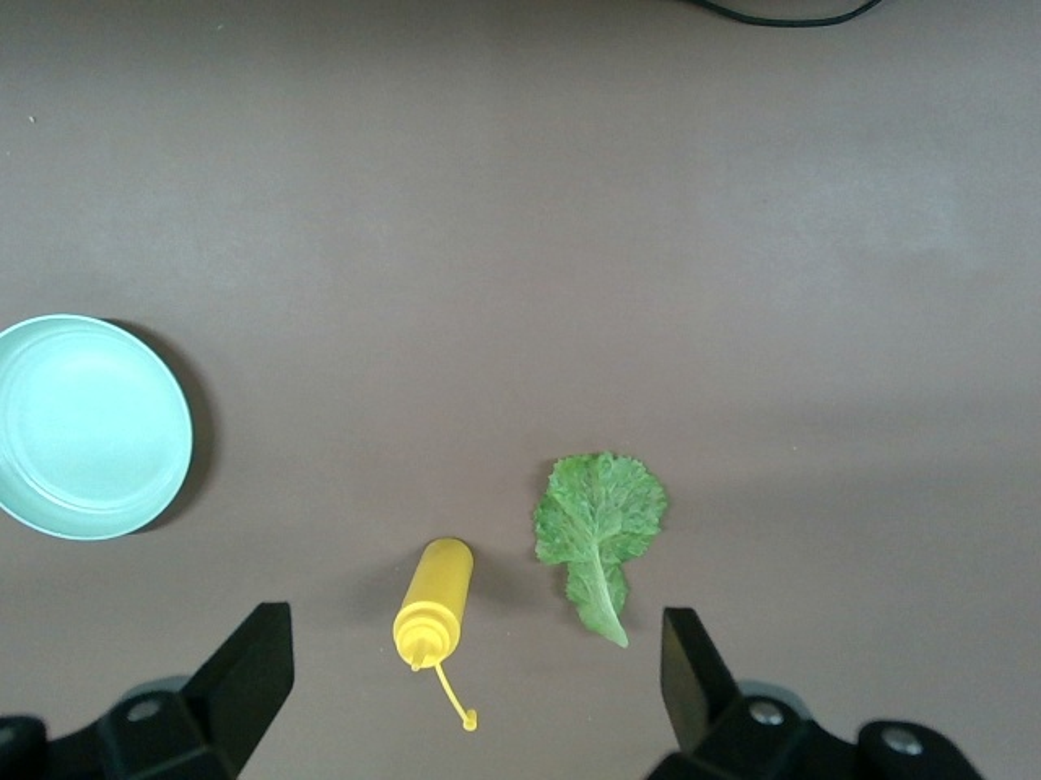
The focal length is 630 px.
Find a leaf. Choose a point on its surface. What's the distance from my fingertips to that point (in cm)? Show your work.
Where the fingertips would meet: pixel (483, 621), depth ≈ 16.4 cm
Leaf: pixel (597, 525), depth ≈ 55.3 cm
Forward = object depth - fingertip depth = 55.3 - 16.4 = 38.9 cm
Right of the fingertips ≈ 7.5 cm
Down from the fingertips ≈ 5.7 cm
Straight-line distance = √(forward² + right² + down²) = √(38.9² + 7.5² + 5.7²) = 40.0 cm
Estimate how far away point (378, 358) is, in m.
0.553
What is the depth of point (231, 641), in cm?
12.9
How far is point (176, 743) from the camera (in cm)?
9.7
